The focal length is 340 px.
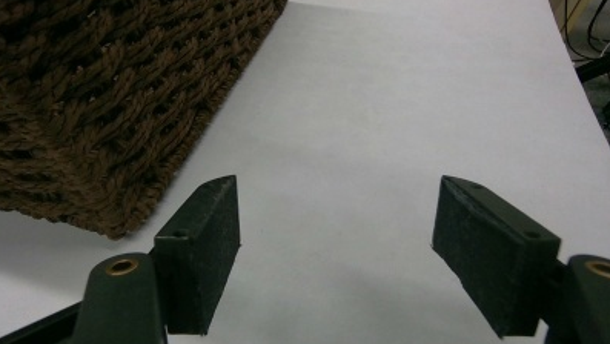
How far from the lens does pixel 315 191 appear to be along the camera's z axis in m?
0.154

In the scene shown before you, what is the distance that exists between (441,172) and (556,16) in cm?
150.2

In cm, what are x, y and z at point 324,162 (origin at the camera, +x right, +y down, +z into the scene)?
(1.0, -0.5, 16.6)

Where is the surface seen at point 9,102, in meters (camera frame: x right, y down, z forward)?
(-0.073, -0.017, 0.083)

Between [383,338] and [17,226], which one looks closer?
[383,338]

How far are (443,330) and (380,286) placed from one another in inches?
0.99

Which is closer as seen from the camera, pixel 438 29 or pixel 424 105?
pixel 424 105

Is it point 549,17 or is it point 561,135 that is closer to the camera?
point 561,135

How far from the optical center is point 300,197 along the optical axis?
0.499 feet

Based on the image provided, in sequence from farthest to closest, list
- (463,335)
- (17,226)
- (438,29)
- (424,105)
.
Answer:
(438,29) > (424,105) > (17,226) > (463,335)

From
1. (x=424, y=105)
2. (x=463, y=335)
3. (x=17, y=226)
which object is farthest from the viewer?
(x=424, y=105)

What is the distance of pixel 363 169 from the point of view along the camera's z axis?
0.162m

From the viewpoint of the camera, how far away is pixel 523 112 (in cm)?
18.9

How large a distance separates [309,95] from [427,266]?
119 mm

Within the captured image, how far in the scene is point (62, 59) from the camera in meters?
0.090

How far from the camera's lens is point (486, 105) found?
0.637 feet

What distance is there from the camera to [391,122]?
18.5cm

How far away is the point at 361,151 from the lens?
0.171 m

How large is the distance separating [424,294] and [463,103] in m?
0.123

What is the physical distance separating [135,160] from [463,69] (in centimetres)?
20.2

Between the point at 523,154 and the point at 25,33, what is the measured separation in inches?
7.83

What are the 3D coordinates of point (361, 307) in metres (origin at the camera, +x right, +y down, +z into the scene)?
(0.020, 0.049, 0.119)

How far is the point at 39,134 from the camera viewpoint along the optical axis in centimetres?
9.1
